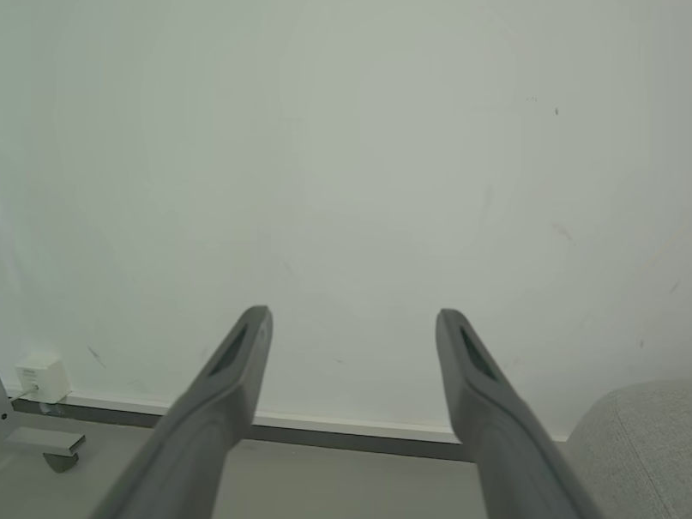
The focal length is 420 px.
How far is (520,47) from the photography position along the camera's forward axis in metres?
0.542

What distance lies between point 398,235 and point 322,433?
0.423 meters

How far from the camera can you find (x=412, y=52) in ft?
1.888

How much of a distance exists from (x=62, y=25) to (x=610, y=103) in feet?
2.686

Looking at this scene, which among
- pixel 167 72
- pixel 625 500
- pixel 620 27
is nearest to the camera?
pixel 625 500

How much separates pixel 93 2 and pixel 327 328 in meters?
0.624

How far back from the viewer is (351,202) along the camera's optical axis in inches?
25.79

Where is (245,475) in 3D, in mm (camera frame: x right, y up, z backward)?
(-191, -405, -754)

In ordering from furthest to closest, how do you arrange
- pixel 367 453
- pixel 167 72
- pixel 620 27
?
pixel 367 453, pixel 167 72, pixel 620 27

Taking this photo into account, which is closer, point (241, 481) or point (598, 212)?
point (598, 212)

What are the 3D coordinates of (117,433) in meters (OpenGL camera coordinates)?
(-0.505, -0.383, -0.894)

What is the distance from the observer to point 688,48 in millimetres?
495

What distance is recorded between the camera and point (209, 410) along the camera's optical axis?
0.076m

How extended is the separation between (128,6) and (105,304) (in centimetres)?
52.6

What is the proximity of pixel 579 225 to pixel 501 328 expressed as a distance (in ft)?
0.632

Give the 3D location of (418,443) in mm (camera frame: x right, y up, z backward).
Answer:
(132, -343, -748)

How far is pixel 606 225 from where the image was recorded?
22.57 inches

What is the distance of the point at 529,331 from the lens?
64.4cm

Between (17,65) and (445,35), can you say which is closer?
(445,35)

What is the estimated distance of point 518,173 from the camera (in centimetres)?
58.4

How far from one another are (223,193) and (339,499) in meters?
0.555

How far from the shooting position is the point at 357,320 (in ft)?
2.333

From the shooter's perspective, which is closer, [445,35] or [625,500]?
[625,500]
